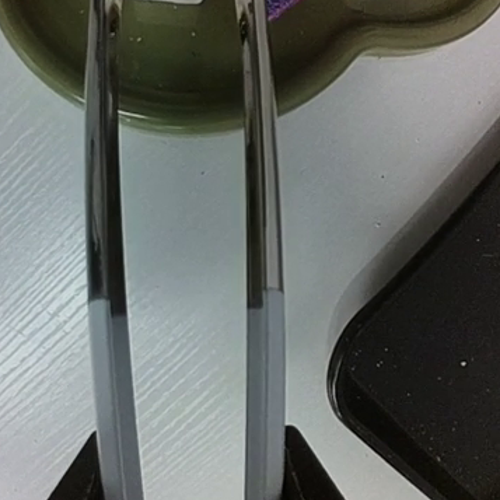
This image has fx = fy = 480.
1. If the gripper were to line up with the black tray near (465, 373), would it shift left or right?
right
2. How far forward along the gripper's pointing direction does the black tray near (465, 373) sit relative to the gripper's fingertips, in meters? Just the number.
0.092
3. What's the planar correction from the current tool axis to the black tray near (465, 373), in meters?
right by 0.141, down by 0.085
